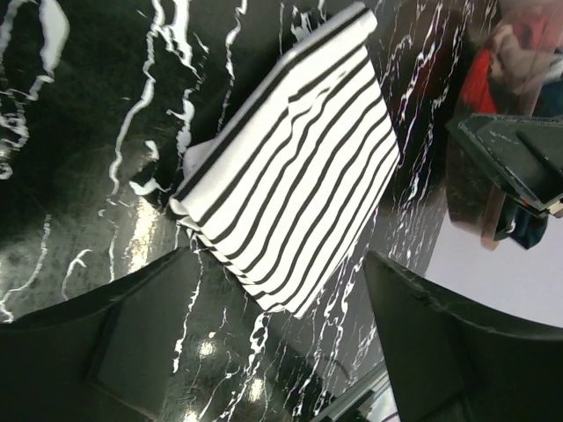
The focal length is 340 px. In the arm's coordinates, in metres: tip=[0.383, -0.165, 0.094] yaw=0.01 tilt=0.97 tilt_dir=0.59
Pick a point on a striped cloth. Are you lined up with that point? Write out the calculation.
Striped cloth: at (282, 195)
Where the gripper would land if lowered vertically: (198, 223)
Offset right in the picture: about 0.075 m
Offset up in the picture: about -0.006 m (as if seen from straight overhead; perspective puts the point's pixel above the landing spot)
Picture right, in the arm's axes = (cos(yaw), sin(yaw)) = (cos(0.01), sin(0.01)) = (1.000, 0.010)
Picture up, in the arm's axes = (-sin(yaw), cos(yaw)) = (-0.010, 1.000)
Move = offset right * picture right + offset up * picture up = 0.075 * (1.000, 0.010) + (-0.006) * (-0.010, 1.000) = (0.075, -0.005) m
New position = tip + move = (0.383, -0.165) + (0.075, -0.005) = (0.458, -0.170) m
Distance to move = sqrt(0.075^2 + (-0.005)^2) = 0.075 m
Lined up (within 0.02 m)? 0.075 >= 0.02, so no
